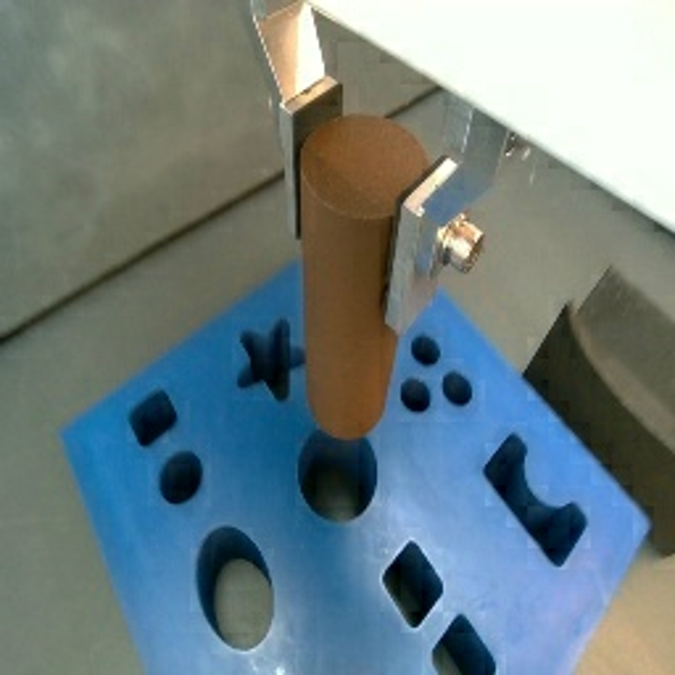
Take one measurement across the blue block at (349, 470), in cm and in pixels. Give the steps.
True span: about 28.6 cm
Endpoints: (75, 470), (602, 470)
Apparent span = 602 - 75 = 527 px
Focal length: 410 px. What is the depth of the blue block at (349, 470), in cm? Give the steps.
Distance = focal length * true span / apparent span = 410 * 28.6 / 527 = 22.3 cm
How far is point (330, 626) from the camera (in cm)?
18.8
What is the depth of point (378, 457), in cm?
22.6
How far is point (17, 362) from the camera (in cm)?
29.7
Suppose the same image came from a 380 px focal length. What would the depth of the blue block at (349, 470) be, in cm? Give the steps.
Distance = focal length * true span / apparent span = 380 * 28.6 / 527 = 20.6 cm
